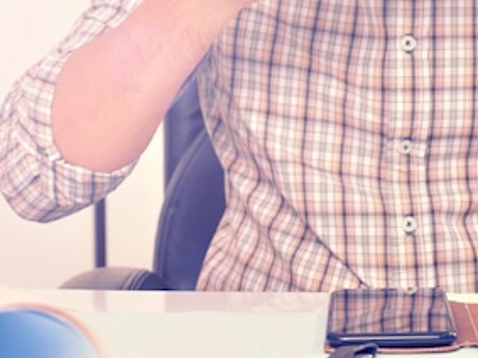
range the black smartphone seen at (391, 318) to the plaid shirt seen at (443, 98) (m) ... 0.37
the plaid shirt distance from viewpoint (m) ... 1.22
farther object (the black smartphone | the black office chair) ... black office chair
